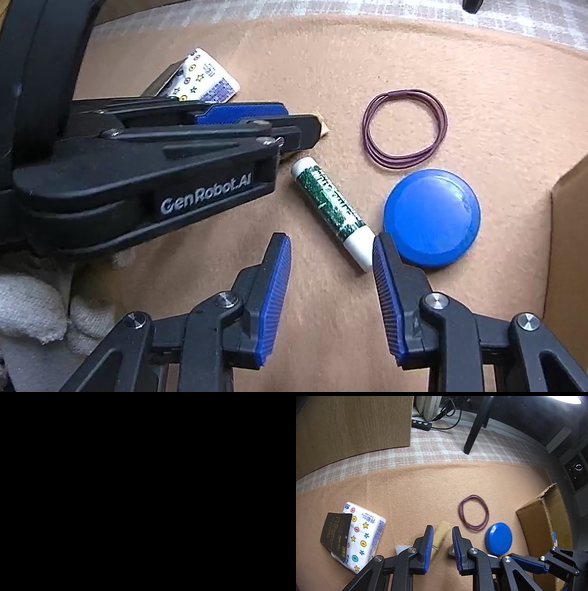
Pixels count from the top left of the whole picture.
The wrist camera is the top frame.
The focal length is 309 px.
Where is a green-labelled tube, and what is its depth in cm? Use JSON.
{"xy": [331, 208], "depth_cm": 15.7}
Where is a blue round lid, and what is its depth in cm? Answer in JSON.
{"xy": [431, 215], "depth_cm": 14.4}
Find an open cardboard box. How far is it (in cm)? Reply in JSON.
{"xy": [579, 230], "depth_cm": 9.9}
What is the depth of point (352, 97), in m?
0.20
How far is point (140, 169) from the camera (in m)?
0.07
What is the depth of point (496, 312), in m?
0.13
